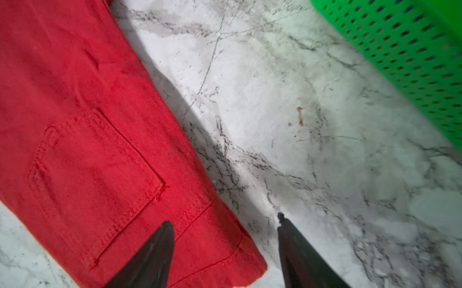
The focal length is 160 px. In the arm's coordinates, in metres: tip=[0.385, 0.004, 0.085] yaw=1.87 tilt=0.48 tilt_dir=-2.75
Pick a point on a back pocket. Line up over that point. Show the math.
Back pocket: pixel (100, 180)
Spot straight below the gripper: (229, 191)
Offset right in the picture ≈ -0.127 m
Offset up in the picture ≈ 0.014 m
Picture right, in the arm's axes = (cos(yaw), sin(yaw)) = (cos(1.87), sin(1.87)) = (-0.295, 0.956)
Picture up, in the arm's axes = (-sin(yaw), cos(yaw)) = (-0.956, -0.295)
Move = offset right × picture right + offset up × picture up = -0.127 × (-0.295, 0.956) + 0.014 × (-0.956, -0.295) = (0.024, -0.126) m
Target = tip + move = (0.385, 0.004) + (0.024, -0.126) = (0.409, -0.122) m
Distance to move = √(0.024² + (-0.126)²) = 0.128 m
Lined up to begin with (within 0.02 m)? 0.128 ≥ 0.02, so no
